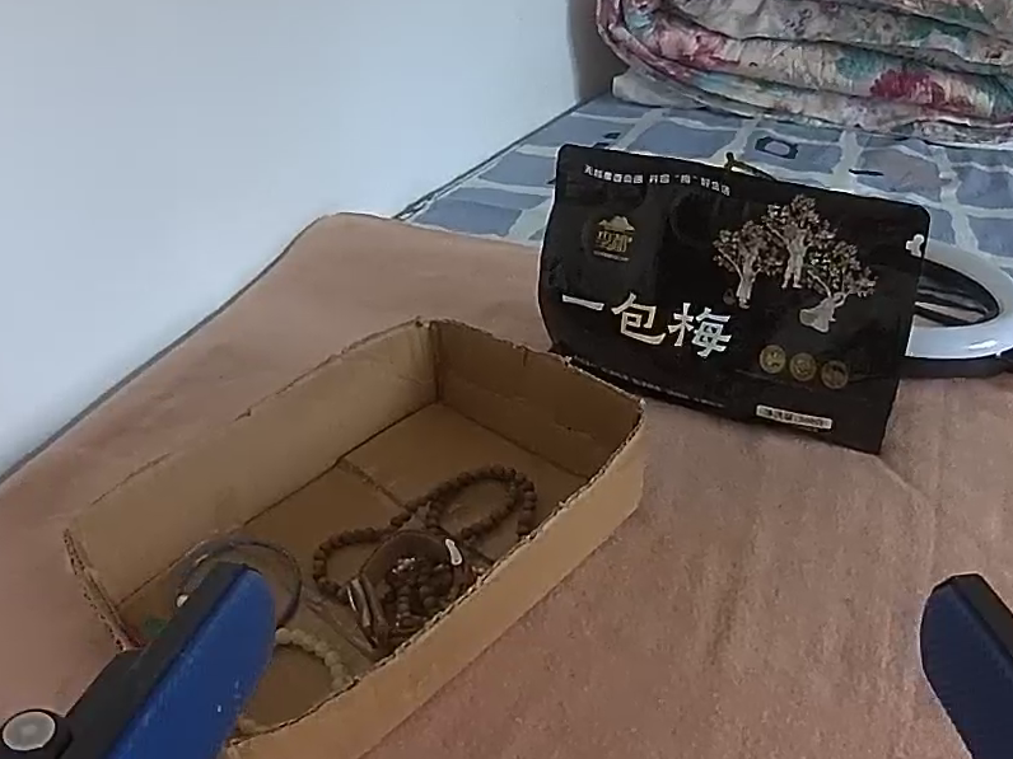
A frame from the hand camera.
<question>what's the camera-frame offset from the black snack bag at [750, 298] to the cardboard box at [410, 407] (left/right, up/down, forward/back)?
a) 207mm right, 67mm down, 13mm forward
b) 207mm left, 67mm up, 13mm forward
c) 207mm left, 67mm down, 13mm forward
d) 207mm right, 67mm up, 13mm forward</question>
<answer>c) 207mm left, 67mm down, 13mm forward</answer>
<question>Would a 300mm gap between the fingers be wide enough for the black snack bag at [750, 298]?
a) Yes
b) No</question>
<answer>a) Yes</answer>
